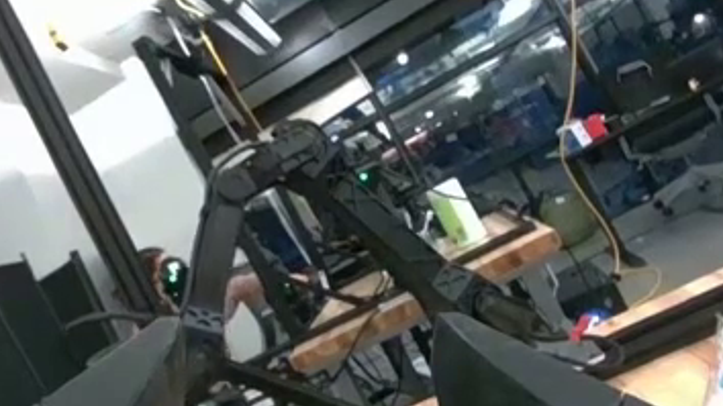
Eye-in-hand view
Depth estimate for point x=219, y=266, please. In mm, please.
664 millimetres
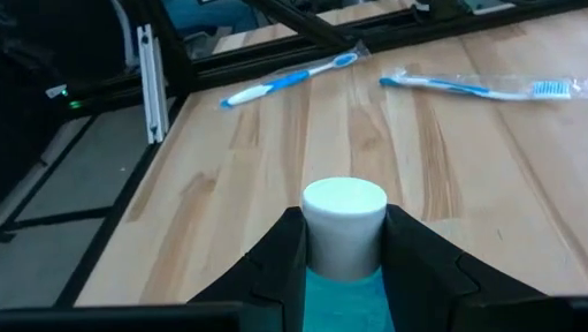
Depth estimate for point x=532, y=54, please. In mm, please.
383 millimetres
